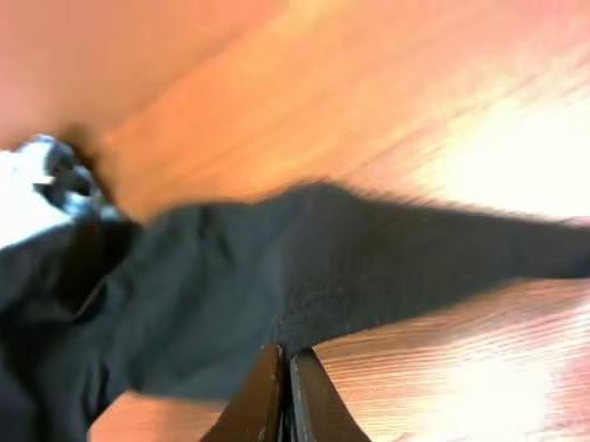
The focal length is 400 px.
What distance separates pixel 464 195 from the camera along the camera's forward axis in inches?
14.96

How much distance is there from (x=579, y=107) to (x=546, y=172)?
60 mm

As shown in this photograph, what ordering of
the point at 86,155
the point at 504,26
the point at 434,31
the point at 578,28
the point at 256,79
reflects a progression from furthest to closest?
the point at 86,155 → the point at 256,79 → the point at 434,31 → the point at 504,26 → the point at 578,28

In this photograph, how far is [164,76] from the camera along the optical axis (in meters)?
0.61

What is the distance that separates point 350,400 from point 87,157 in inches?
25.73

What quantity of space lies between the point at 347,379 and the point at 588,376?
0.676ft

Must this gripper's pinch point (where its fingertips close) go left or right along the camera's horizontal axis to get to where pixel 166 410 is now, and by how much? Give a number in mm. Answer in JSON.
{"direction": "left", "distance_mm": 175}

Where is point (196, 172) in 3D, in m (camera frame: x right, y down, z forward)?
(-0.147, -0.072, 0.586)

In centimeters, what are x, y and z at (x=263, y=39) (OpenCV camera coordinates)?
(-4.4, -25.4, 55.4)

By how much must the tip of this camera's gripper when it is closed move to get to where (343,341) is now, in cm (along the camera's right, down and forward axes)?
(5.4, 9.4, 32.8)

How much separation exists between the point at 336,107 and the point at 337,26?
0.11m

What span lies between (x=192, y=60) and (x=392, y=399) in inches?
20.84

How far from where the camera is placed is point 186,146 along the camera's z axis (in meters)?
0.61

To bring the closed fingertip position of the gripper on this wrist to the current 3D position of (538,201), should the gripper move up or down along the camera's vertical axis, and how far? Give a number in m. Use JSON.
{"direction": "up", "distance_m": 0.051}

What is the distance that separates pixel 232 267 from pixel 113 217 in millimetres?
308

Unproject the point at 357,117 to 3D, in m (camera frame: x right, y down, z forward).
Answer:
(0.070, -0.118, 0.455)

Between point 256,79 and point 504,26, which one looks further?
point 256,79

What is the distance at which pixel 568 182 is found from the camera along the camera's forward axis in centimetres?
33.7

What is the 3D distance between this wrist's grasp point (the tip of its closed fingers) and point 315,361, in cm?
1.6

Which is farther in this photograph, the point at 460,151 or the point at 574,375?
the point at 460,151

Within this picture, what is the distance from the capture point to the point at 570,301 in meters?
0.32

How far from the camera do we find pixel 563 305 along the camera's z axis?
326mm

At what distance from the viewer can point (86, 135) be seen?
70.7cm

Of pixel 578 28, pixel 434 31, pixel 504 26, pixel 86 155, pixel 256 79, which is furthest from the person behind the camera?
pixel 86 155

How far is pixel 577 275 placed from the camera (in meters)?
0.32

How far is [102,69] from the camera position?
568 millimetres
